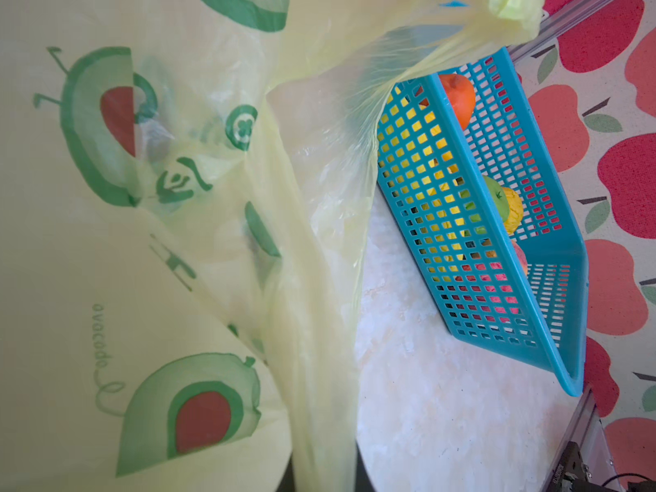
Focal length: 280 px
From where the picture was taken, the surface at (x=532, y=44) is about 63.2 centimeters away.
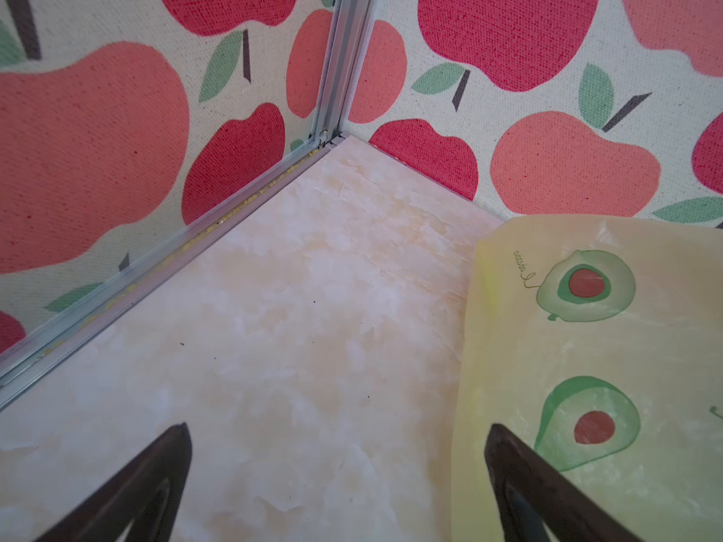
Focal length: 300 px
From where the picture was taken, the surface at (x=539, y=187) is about 43.4 centimeters away.
